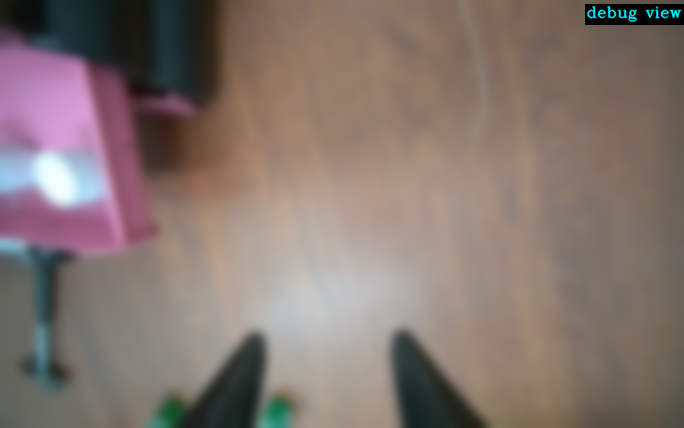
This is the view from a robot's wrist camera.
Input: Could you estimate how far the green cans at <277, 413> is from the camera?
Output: 0.244 m.
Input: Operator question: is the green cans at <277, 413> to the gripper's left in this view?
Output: Yes.
